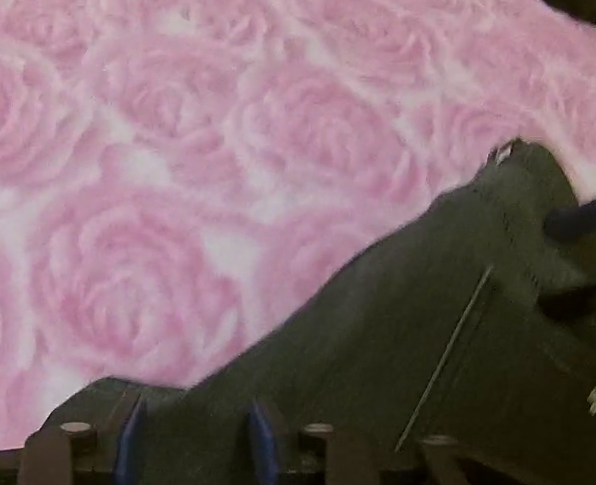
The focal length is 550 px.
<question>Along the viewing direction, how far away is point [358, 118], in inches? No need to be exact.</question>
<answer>About 13 inches.</answer>
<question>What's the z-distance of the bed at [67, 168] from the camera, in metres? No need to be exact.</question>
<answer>The depth is 0.25 metres.</answer>
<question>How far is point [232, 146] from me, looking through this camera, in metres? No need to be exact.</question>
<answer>That's 0.29 metres.</answer>
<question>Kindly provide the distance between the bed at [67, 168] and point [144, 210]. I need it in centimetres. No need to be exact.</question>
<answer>roughly 4 centimetres</answer>
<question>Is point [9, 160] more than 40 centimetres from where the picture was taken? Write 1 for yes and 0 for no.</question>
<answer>0</answer>
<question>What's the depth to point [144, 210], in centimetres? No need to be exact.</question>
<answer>Estimated at 25 centimetres.</answer>
